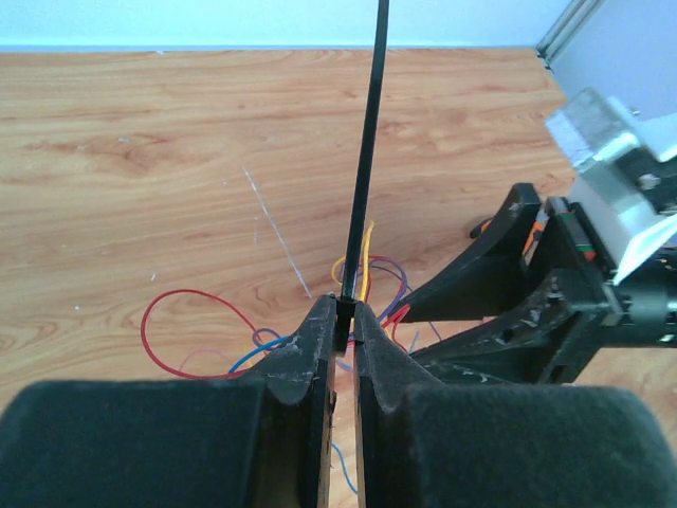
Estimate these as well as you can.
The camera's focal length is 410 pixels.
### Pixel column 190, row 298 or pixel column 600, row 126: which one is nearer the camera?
pixel column 600, row 126

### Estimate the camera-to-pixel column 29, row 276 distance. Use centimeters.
34.8

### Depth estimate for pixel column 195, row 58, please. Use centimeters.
50.8

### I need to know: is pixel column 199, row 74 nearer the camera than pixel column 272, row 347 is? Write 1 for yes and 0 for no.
0

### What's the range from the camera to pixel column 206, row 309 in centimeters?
37.7

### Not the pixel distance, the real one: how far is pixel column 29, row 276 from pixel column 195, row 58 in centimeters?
31.9

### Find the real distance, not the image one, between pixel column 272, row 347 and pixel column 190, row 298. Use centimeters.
8.7

